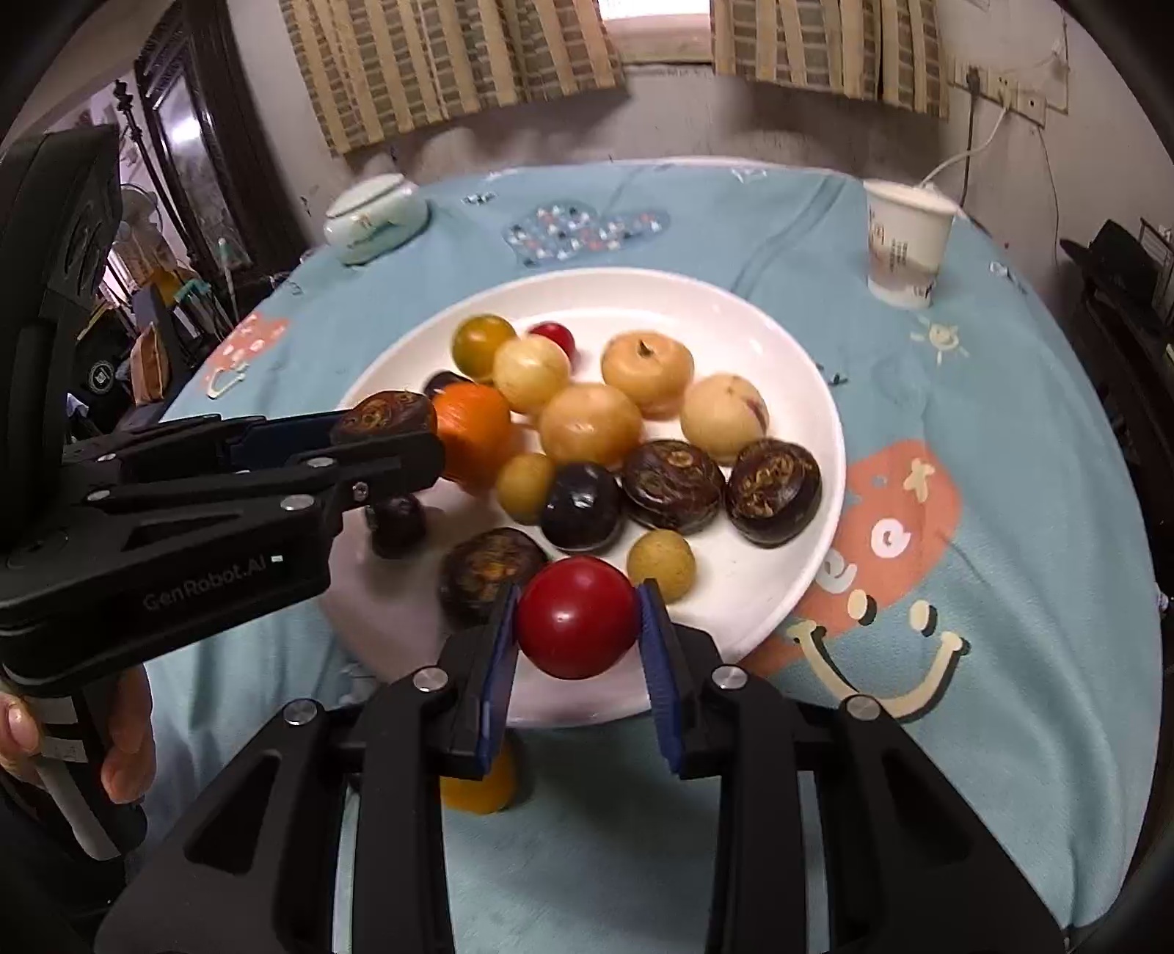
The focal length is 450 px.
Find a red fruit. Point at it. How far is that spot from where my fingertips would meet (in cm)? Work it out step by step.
Where the fingertips would meet: pixel (584, 604), depth ~ 12.9 cm
Red fruit: pixel (577, 616), depth ~ 10.1 cm
Forward = object depth - fingertip depth = 10.1 - 12.9 = -2.8 cm
Right of the fingertips ~ -0.2 cm
Down from the fingertips ~ -0.5 cm
Straight-line distance = sqrt(forward**2 + right**2 + down**2) = sqrt((-2.8)**2 + (-0.2)**2 + (-0.5)**2) = 2.9 cm
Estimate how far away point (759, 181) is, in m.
0.38
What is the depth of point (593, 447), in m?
0.19
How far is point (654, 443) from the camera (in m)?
0.18
